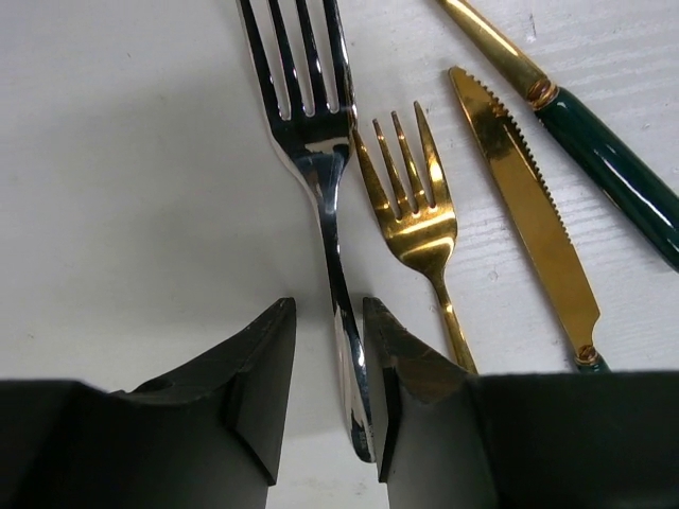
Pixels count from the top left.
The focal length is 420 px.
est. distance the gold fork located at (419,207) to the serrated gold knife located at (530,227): 3.7 centimeters.
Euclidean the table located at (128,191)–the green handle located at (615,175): 14.8 centimeters.
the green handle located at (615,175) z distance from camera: 12.0 centimeters.
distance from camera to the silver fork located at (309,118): 11.6 centimeters.
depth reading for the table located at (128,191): 13.1 centimeters.
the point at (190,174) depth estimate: 12.8 centimeters.
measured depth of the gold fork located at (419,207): 13.1 centimeters.
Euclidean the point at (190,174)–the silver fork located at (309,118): 4.2 centimeters.
